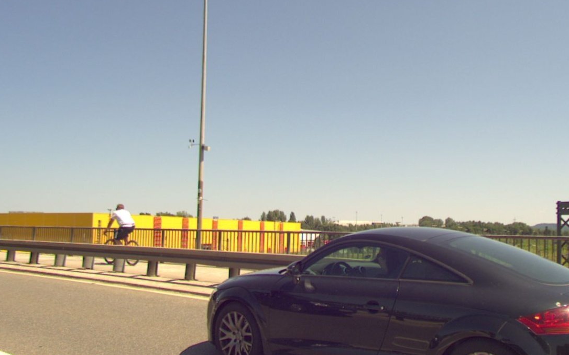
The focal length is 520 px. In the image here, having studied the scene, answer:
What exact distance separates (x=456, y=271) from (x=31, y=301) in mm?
7968

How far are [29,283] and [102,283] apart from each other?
5.54 ft

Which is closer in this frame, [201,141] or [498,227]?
[498,227]

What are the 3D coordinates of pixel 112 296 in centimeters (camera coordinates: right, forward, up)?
(-312, 975, -213)

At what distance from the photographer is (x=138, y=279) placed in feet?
38.0

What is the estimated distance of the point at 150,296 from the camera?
9.77m

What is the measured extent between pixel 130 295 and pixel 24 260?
31.1 feet

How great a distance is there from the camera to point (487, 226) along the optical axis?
4.11 metres

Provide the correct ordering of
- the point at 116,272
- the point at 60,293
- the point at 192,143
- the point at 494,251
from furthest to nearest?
the point at 192,143 → the point at 116,272 → the point at 60,293 → the point at 494,251

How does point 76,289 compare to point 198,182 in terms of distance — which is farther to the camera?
point 198,182

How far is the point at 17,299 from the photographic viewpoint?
9.65 m

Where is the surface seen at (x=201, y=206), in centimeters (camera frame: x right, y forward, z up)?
(-241, 1558, -85)

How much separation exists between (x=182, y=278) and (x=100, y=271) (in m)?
3.05

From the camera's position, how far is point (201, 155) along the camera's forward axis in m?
15.7

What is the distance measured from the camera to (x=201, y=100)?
1587 centimetres

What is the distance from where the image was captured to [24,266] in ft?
49.5

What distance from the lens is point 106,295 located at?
9.97m

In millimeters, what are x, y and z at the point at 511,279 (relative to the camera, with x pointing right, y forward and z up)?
(1842, 4078, -804)

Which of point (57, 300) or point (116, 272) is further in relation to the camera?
point (116, 272)

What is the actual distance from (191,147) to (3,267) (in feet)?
20.0

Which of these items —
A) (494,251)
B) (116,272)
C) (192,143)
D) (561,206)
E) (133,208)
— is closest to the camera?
(494,251)

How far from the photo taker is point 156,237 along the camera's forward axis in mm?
16232

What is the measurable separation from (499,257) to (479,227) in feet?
3.48
